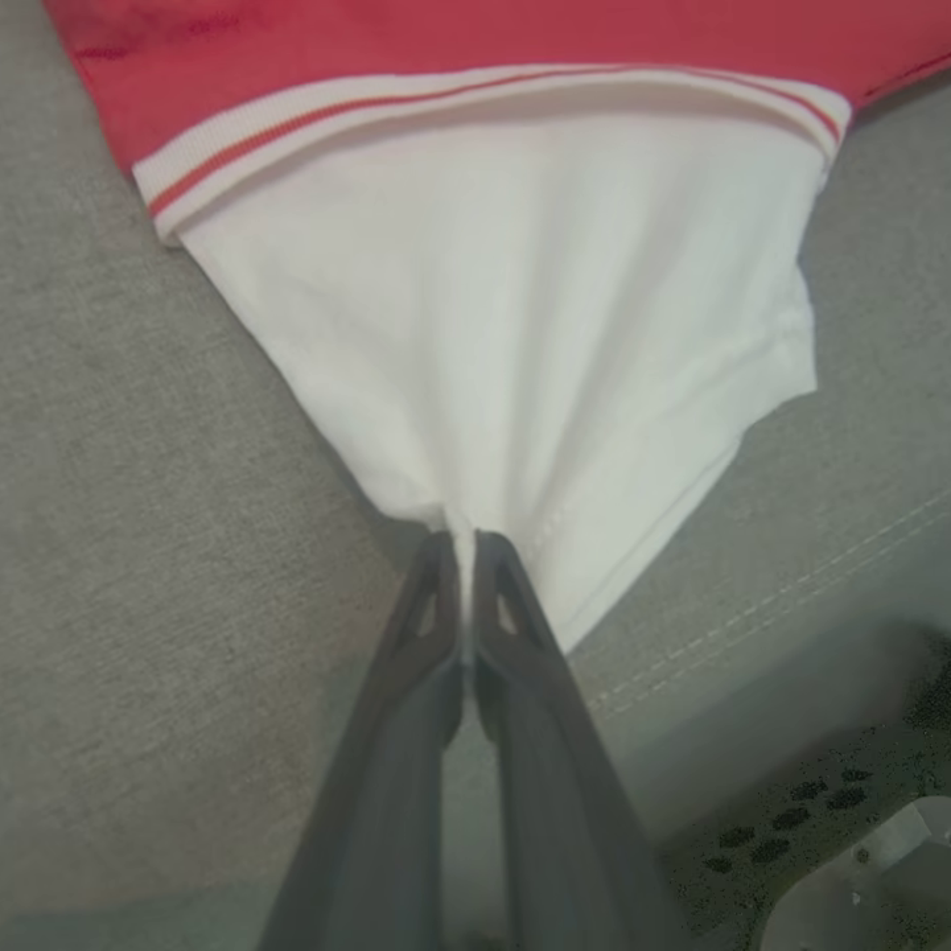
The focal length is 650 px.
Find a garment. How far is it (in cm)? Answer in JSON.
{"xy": [482, 193], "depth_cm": 14.5}
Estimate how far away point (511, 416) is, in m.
0.13
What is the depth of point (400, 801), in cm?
6.4
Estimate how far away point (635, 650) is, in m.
0.15
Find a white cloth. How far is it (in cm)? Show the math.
Position in the image: (506, 275)
Opposite edges: (382, 125), (736, 451)
Size in the image = √((736 − 382)² + (451 − 125)²) = 481 px
True size ≈ 11.1 cm
Depth = focal length × true size ÷ size in the image = 650 × 11.1 ÷ 481 = 15.0 cm
